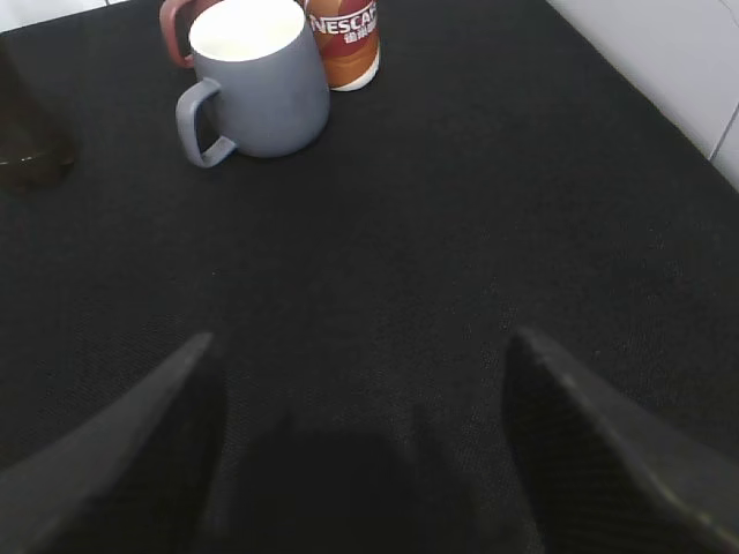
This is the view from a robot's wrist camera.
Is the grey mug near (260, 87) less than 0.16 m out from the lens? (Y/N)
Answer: N
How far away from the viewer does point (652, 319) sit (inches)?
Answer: Close to 12 in.
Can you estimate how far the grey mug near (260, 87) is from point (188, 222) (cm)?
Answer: approx 11 cm
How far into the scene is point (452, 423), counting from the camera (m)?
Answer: It's roughly 0.29 m from the lens.
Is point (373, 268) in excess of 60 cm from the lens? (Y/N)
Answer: N
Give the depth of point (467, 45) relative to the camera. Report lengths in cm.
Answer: Looks like 49 cm.
